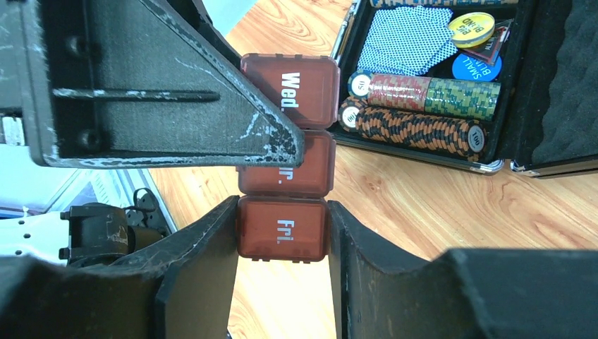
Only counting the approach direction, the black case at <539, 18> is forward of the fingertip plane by 24 centimetres.
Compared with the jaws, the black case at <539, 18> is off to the right.
